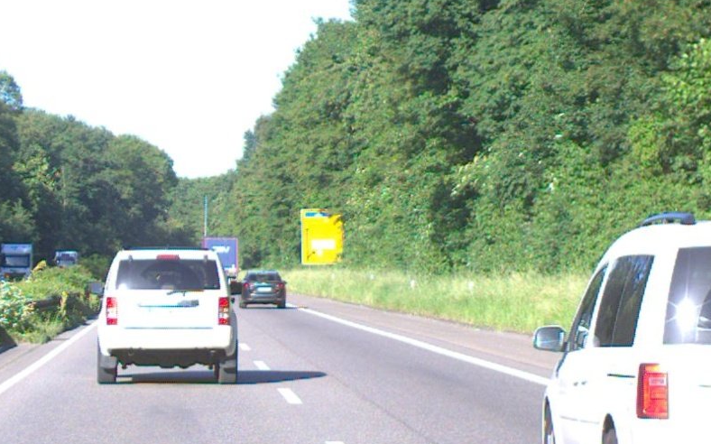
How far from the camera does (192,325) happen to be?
1522 inches

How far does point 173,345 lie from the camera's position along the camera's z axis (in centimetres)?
3852

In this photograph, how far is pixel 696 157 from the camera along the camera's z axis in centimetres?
7917

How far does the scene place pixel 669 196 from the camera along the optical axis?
253 feet

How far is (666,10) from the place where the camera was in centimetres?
7960

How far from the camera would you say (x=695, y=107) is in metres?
78.3

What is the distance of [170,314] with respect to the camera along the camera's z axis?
38477 millimetres

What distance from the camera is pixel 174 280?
38921mm

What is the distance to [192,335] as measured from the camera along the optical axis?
3835 centimetres
